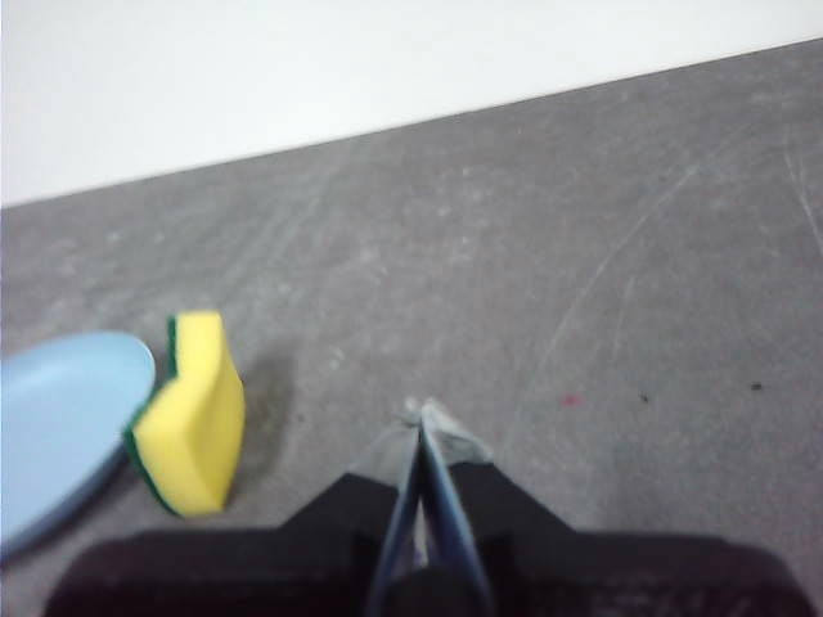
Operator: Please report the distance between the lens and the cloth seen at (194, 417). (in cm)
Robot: Its depth is about 28.5 centimetres.
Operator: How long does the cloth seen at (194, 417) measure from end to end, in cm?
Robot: 11.0 centimetres end to end.
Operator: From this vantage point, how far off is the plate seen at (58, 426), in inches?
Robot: That's 15.5 inches.
